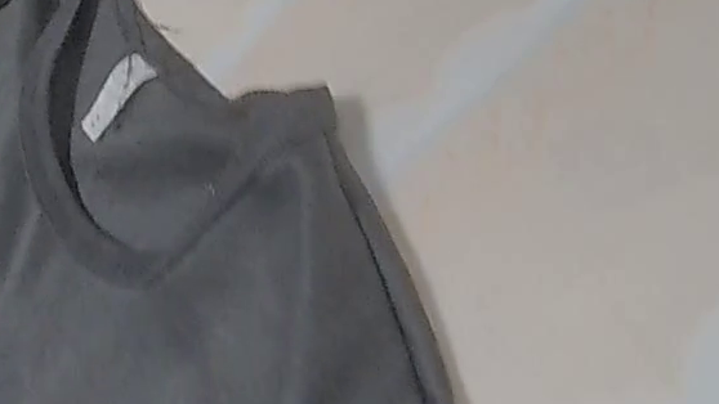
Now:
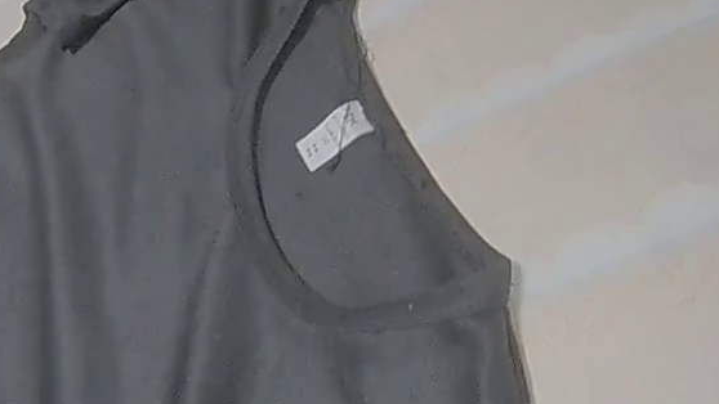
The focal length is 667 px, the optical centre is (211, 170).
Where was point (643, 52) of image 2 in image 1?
out of view
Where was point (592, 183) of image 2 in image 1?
[693, 167]
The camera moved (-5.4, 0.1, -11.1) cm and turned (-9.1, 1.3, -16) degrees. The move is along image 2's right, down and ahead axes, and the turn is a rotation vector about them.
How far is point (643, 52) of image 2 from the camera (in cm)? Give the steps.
Match in image 1: out of view, so can't triangulate
Depth by eye ≈ 21.6 cm
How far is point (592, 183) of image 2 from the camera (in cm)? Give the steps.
Match in image 1: (693, 167)
Lens distortion: too large to triangulate
Depth by eye ≈ 20.3 cm
